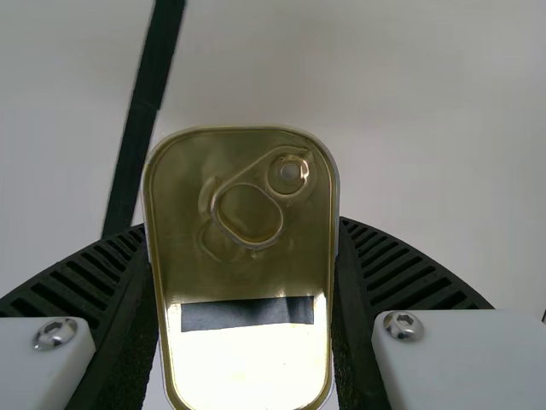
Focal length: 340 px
Q1. Is the point at x=190, y=332 nearer the camera than the point at x=103, y=232, or is it the reverse?
A1. That's the point at x=190, y=332.

Q2. Is the point at x=45, y=164 nearer the camera than the point at x=195, y=166, or is it the reverse?
A2. That's the point at x=195, y=166.

Q3. Is the point at x=206, y=366 nearer the camera than the point at x=68, y=166, or is it the reverse?
A3. That's the point at x=206, y=366.

Q4. If you stretched a string from the point at x=68, y=166 straight to the point at x=346, y=172, how long would it be (centimeters)?
A4. That's roughly 18.3 centimetres.

Q5. Compute the norm of the vector from the point at x=45, y=164 to the point at x=103, y=232. (Unit: centimeters)
A5. 5.7 centimetres

